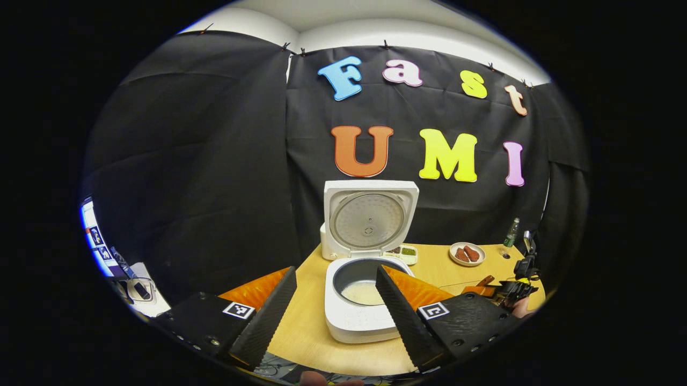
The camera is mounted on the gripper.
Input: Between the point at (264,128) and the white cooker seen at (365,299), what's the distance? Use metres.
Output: ~0.856 metres
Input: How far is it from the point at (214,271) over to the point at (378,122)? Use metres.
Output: Approximately 1.112 metres.
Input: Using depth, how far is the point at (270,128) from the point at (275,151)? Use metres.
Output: They're about 0.134 metres apart.
